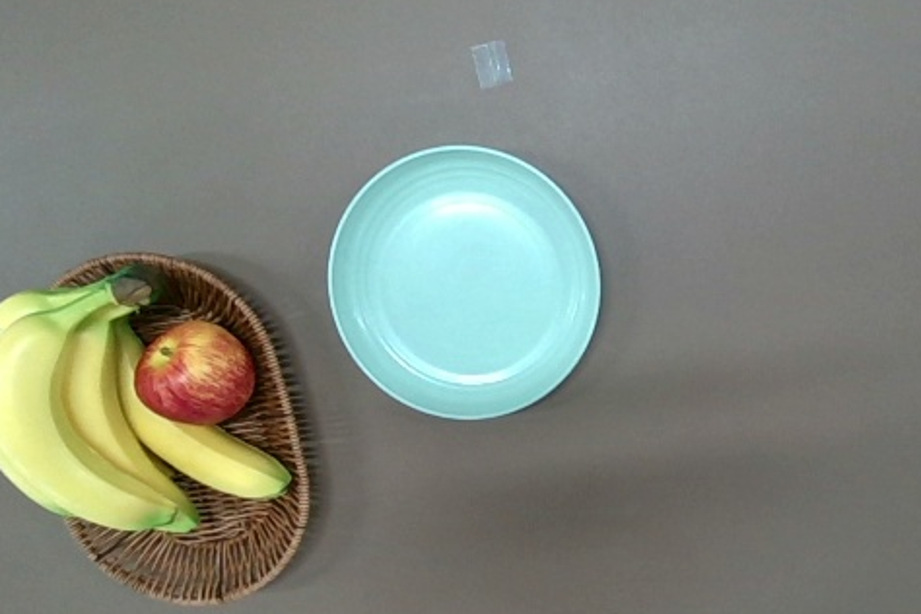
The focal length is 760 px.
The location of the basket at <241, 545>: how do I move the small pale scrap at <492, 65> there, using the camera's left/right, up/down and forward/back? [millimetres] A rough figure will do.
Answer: Left by 210 mm, down by 360 mm and forward by 74 mm.
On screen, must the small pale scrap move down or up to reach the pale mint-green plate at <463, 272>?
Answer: Down.
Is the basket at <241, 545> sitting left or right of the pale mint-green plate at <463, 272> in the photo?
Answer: Left.
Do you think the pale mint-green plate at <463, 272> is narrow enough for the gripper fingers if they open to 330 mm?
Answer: Yes.
